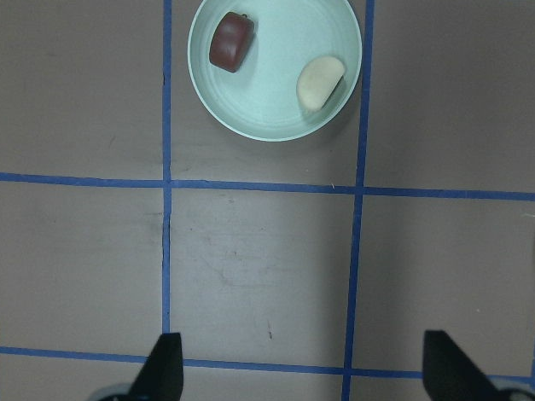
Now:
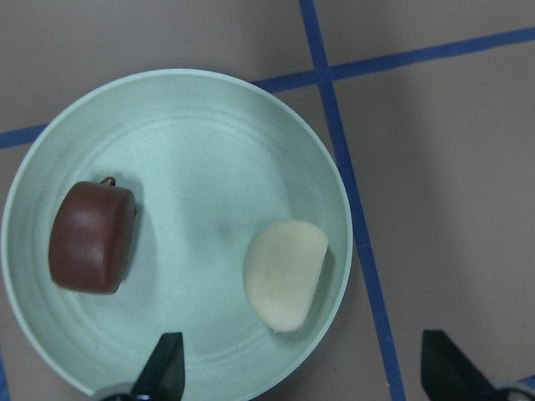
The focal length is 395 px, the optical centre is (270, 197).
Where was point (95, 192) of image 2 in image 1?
[237, 18]
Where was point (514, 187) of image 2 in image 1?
[463, 80]
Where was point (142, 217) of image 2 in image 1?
[254, 41]
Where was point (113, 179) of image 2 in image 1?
[246, 15]
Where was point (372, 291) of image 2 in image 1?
[362, 115]
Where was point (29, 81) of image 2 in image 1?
out of view
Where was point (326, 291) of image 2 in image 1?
[337, 102]
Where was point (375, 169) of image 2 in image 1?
[384, 48]
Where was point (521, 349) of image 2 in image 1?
[437, 172]
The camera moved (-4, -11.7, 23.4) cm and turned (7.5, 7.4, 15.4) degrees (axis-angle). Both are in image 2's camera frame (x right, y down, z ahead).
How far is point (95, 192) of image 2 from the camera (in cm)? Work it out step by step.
Match in image 1: (237, 18)
Lens distortion: small
With the camera's turn undone = (237, 18) rotated by (-7.5, -7.4, -15.4) degrees = (149, 94)
Parallax in y = 94 - 192 = -98 px
Pixels from centre = 94 - 197 = -103 px
Depth = (focal length * move down - pixels from centre * move ahead) / parallax = (395 * (-11.7) - (-103) * 23.4) / (-98) = (-4621.5 - (-2410.2)) / (-98) = -2211.3 / (-98) = 22.6 cm
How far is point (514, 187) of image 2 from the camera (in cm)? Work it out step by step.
Match in image 1: (463, 80)
Lens distortion: small
With the camera's turn undone = (463, 80) rotated by (-7.5, -7.4, -15.4) degrees = (371, 102)
Parallax in x = 371 - 514 = -143 px
Pixels from centre = 371 - 270 = 101 px
Depth = (focal length * move right - pixels from centre * move ahead) / parallax = (395 * (-4) - 101 * 23.4) / (-143) = (-1580 - 2363.4) / (-143) = -3943.4 / (-143) = 27.6 cm
